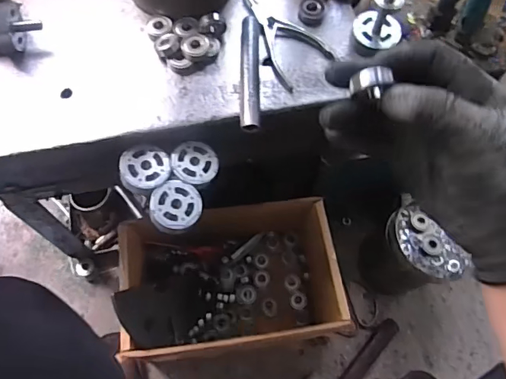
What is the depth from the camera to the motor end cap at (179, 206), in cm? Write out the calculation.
Opposite edges: (148, 205), (203, 205)
Physical size across the view ~ 5.7 cm
Size in the image = 203 - 148 = 55 px
Focal length ~ 470 px
Distance from the camera = focal length * physical size / size in the image = 470 * 5.7 / 55 = 48.7 cm
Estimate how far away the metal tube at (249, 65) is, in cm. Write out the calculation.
Opposite edges: (250, 15), (249, 131)
Physical size across the view ~ 12.7 cm
Size in the image = sqrt((250 - 249)**2 + (131 - 15)**2) = 116 px
Distance from the camera = focal length * physical size / size in the image = 470 * 12.7 / 116 = 51.5 cm
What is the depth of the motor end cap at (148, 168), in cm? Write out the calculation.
Opposite edges: (118, 168), (171, 168)
Physical size across the view ~ 5.6 cm
Size in the image = 171 - 118 = 53 px
Distance from the camera = focal length * physical size / size in the image = 470 * 5.6 / 53 = 49.7 cm
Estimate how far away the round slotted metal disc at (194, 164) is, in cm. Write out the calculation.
Opposite edges: (170, 163), (219, 163)
Physical size across the view ~ 5.4 cm
Size in the image = 219 - 170 = 49 px
Distance from the camera = focal length * physical size / size in the image = 470 * 5.4 / 49 = 51.8 cm
